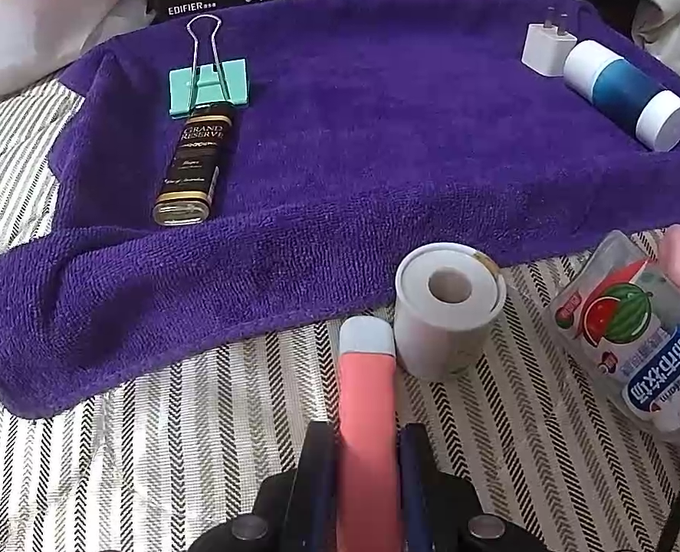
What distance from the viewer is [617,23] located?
310 millimetres

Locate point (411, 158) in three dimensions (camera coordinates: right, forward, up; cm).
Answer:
(3.0, 19.8, 5.1)

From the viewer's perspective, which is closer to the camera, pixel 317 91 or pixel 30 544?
pixel 30 544

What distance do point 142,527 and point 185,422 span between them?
0.111ft

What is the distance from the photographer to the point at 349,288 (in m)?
0.142

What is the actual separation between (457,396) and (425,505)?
0.177 feet

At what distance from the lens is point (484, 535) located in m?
0.070

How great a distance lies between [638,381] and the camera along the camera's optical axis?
112 mm

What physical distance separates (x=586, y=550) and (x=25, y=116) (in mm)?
383

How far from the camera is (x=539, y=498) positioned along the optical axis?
11.0 cm

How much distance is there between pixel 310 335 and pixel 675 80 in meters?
0.270

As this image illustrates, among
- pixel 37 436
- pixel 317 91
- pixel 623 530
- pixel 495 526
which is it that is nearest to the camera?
pixel 495 526

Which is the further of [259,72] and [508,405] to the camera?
[259,72]

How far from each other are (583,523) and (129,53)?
0.304 metres

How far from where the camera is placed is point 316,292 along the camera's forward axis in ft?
0.464

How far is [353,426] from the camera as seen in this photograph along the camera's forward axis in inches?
4.53

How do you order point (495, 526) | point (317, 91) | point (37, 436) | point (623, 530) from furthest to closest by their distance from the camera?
point (317, 91)
point (37, 436)
point (623, 530)
point (495, 526)

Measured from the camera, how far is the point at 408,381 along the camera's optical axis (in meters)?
0.136

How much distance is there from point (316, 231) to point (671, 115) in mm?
199

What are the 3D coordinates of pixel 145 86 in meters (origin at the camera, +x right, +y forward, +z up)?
(-0.109, 0.232, 0.107)

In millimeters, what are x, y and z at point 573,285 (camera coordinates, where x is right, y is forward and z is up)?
(71, 132, -2)

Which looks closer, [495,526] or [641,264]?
[495,526]

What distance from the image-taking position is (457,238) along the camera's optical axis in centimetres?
14.3
